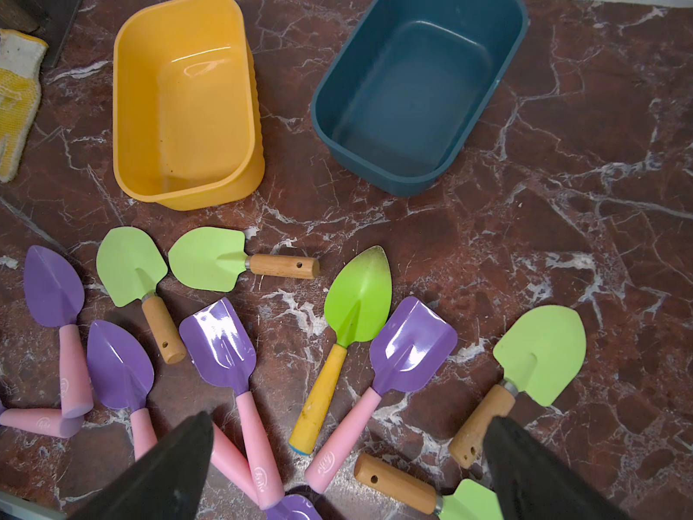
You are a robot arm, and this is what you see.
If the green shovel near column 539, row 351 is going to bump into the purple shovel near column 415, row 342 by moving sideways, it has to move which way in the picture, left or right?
left
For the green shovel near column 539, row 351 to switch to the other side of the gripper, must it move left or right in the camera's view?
left
